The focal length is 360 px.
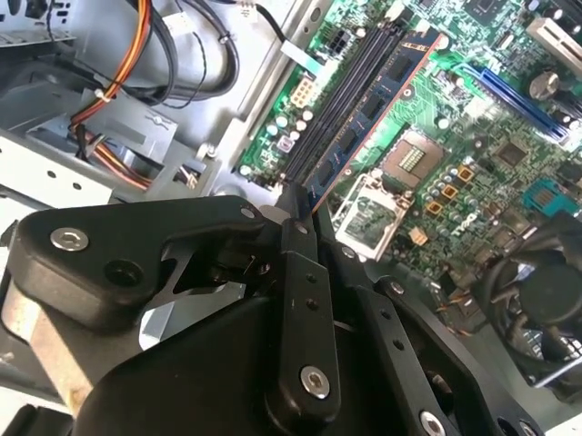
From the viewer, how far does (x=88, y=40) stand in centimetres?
26.0

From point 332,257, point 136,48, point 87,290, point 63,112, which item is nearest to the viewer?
point 87,290

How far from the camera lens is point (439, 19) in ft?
0.798

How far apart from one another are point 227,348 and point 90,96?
218 mm

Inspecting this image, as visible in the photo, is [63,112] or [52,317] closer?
[52,317]

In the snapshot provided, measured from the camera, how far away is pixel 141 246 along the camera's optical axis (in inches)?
3.00

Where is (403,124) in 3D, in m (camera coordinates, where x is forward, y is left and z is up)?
(0.280, -0.088, 0.072)

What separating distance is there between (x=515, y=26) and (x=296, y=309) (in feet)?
0.898

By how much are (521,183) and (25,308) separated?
346 millimetres

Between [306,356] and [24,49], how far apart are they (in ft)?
0.797

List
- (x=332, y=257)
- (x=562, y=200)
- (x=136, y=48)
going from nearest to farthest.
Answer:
(x=332, y=257), (x=136, y=48), (x=562, y=200)

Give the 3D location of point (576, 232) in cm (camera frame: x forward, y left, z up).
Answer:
(24.4, -19.6, -1.0)

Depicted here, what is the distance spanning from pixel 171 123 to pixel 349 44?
134 millimetres

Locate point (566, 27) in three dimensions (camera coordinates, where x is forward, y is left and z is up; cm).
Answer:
(23.8, -18.4, 12.7)

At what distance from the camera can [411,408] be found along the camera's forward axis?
2.55 inches

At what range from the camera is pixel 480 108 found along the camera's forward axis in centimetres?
27.4

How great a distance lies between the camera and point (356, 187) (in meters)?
0.300

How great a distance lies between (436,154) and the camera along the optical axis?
0.953 feet

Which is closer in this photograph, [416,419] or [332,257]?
[416,419]

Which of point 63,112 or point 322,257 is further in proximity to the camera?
point 63,112

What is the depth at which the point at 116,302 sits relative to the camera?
64 mm

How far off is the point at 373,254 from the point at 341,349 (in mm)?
240

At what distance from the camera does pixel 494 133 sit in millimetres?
283
